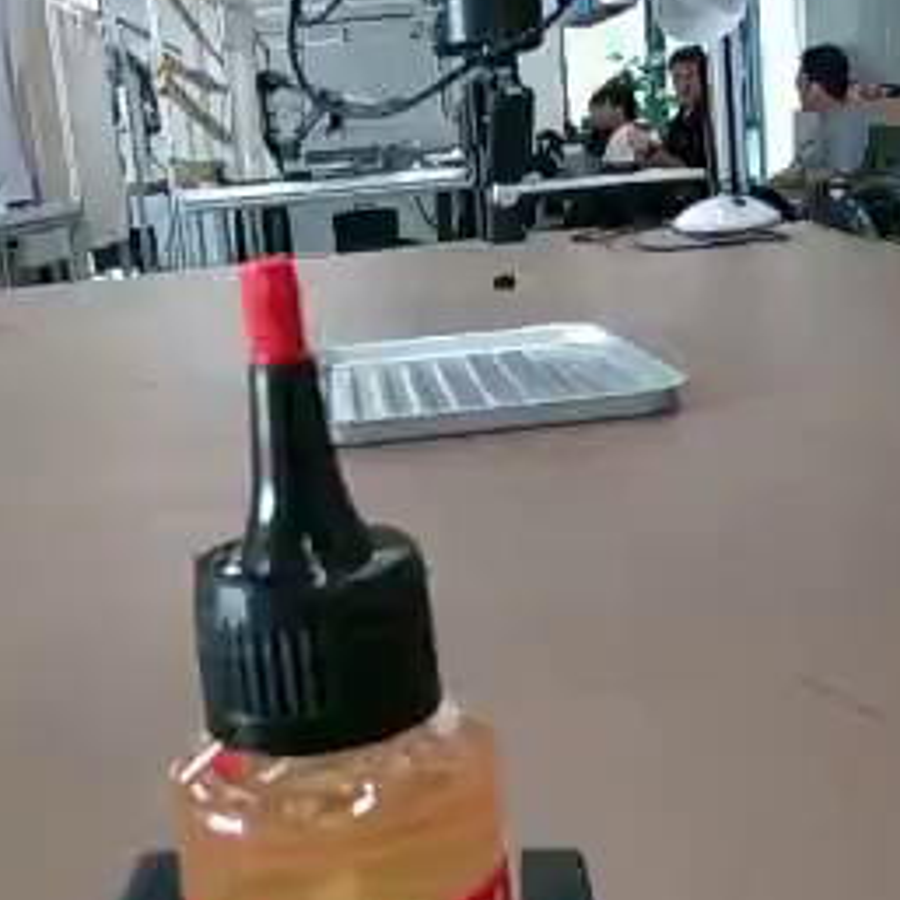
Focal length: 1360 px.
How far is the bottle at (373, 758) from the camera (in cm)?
12.4
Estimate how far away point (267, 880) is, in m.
0.115
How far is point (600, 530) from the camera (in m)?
0.486
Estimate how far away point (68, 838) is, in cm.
29.3
